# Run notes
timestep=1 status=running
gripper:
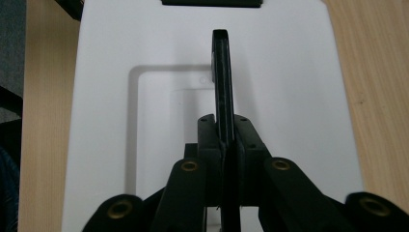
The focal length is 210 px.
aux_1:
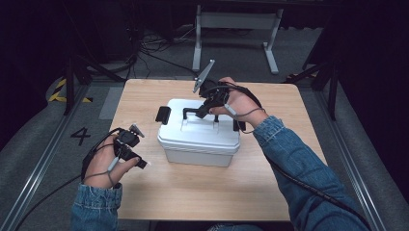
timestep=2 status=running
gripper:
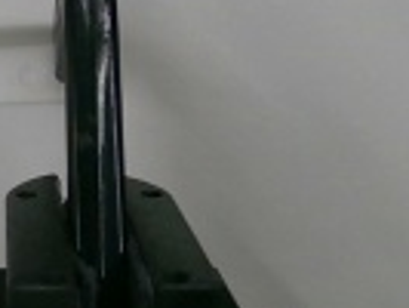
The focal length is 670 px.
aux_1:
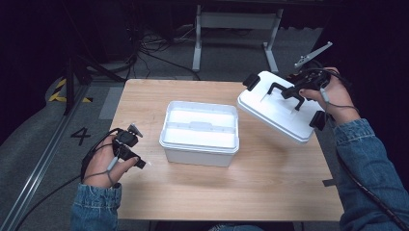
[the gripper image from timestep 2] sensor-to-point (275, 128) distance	13 cm
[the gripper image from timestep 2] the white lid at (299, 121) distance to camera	13 cm
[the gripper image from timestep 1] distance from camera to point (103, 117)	13 cm
